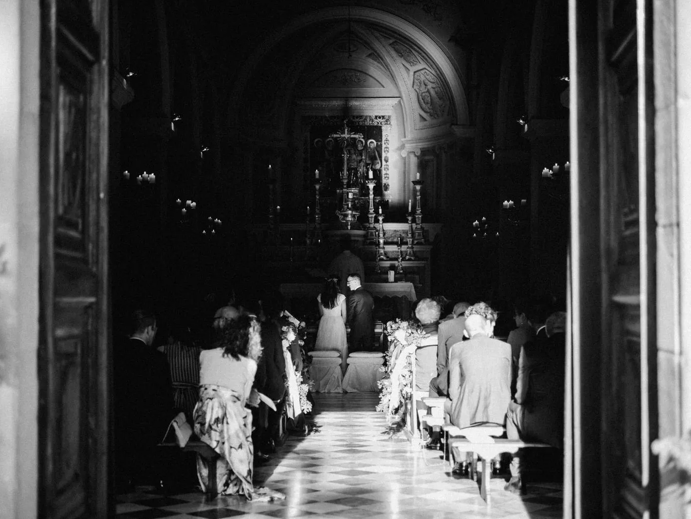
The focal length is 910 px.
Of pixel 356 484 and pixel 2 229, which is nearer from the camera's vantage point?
pixel 2 229

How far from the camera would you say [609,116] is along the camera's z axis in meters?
4.21

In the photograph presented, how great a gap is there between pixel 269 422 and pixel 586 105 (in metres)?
5.92

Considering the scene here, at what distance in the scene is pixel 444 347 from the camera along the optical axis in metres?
8.81

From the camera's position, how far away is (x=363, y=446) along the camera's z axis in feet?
31.6

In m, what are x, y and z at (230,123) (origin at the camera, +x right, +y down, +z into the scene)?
(-2.70, -3.19, 21.47)

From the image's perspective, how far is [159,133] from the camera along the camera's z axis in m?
15.5

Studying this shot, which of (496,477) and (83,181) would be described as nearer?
(83,181)

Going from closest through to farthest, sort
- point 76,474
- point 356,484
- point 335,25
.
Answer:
1. point 76,474
2. point 356,484
3. point 335,25

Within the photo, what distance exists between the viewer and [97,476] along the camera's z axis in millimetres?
4213

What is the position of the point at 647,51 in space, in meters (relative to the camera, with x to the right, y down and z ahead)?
(1.15, -0.79, 3.46)

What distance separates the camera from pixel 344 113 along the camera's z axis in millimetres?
23542

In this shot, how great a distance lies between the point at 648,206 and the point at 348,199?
15.1 metres

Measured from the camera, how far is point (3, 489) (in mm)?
3328

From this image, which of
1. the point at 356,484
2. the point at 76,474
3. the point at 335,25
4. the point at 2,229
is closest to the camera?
the point at 2,229

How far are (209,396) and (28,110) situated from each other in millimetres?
3939

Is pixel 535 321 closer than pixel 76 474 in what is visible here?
No

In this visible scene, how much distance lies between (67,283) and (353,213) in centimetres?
1472

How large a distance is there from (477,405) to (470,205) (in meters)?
14.3

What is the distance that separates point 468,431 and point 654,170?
13.4 ft

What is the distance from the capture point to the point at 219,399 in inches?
275

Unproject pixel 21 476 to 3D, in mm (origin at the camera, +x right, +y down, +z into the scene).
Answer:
(-1189, 794, 3355)

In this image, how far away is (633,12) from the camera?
12.3 feet
